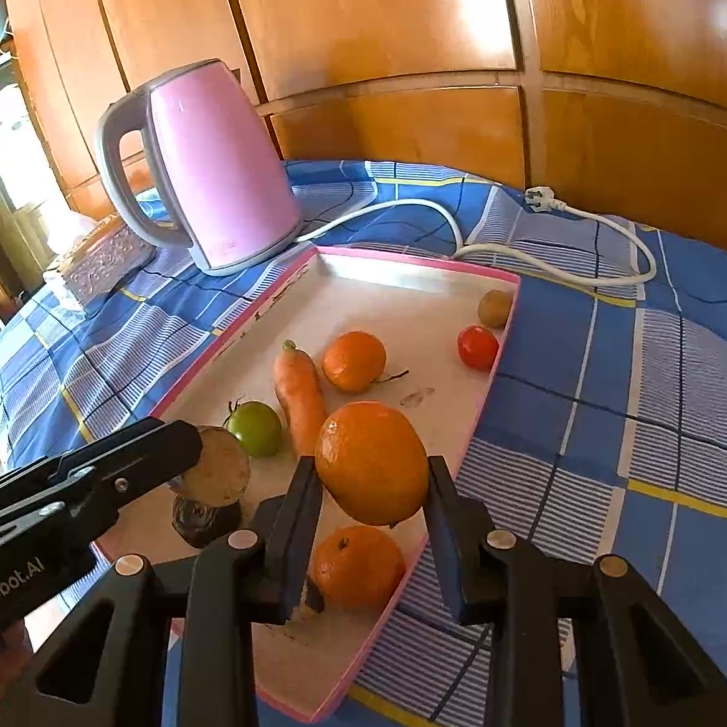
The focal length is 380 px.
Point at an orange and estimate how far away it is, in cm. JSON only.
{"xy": [370, 453], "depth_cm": 10.1}
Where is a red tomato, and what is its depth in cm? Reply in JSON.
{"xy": [477, 343], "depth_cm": 23.4}
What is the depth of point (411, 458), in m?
0.102
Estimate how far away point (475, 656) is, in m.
0.128
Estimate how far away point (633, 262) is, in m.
0.286
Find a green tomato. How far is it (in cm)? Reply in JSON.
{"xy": [252, 422], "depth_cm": 20.9}
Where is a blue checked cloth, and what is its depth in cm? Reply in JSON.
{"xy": [688, 422], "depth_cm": 18.1}
